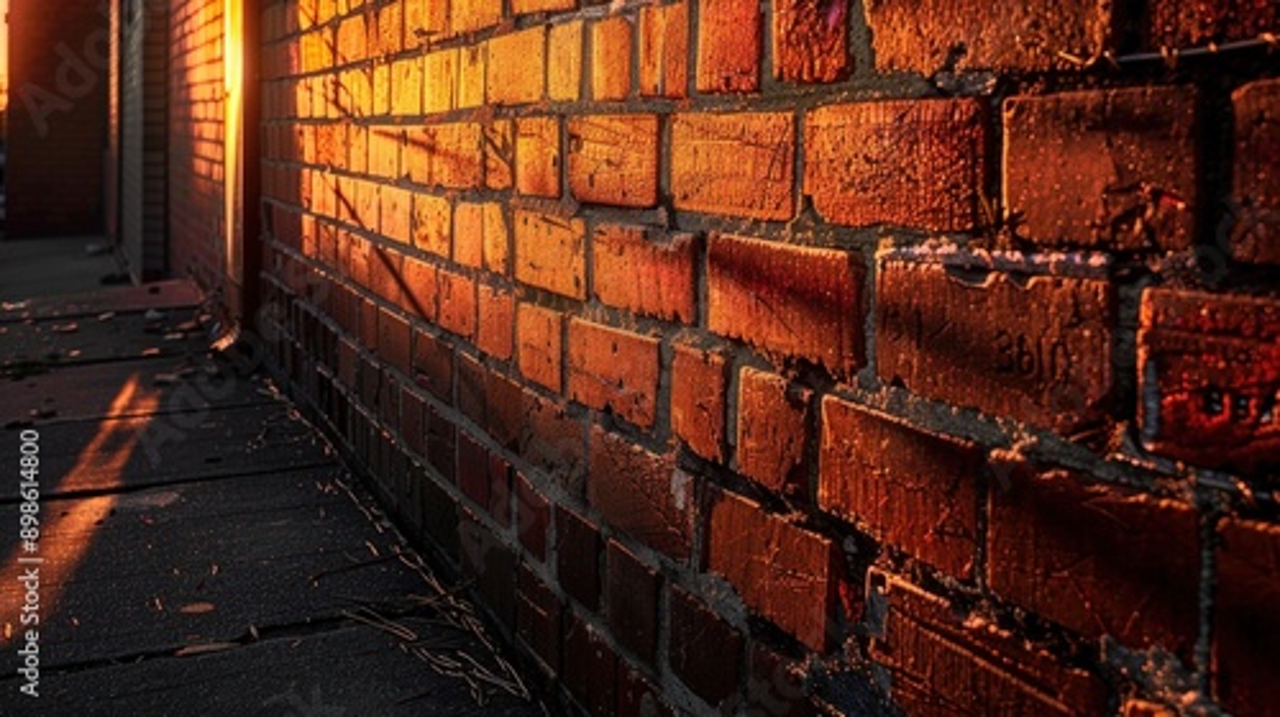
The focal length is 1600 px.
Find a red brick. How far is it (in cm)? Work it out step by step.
Location: (999, 341)
Edges: (876, 316), (1109, 367)
Size in pixels = √((1109 - 876)² + (367 - 316)²) = 239 px
True size ≈ 15.0 cm
Depth = focal length · true size / size in pixels = 1600 · 15.0 / 239 = 100.4 cm
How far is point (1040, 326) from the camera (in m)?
0.976
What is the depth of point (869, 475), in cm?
112.5
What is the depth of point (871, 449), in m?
1.121
